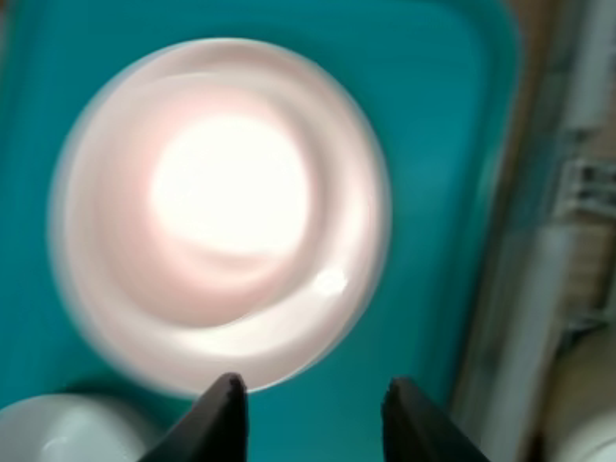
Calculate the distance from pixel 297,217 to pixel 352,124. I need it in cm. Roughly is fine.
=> They're about 5 centimetres apart.
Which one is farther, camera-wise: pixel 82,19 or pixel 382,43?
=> I think pixel 82,19.
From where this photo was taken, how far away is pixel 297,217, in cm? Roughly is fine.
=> It's roughly 26 centimetres from the lens.
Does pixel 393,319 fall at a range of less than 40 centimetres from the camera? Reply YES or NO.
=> YES.
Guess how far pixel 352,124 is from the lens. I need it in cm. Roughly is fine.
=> The depth is 25 centimetres.
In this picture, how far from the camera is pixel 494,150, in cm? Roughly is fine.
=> Depth: 24 centimetres.
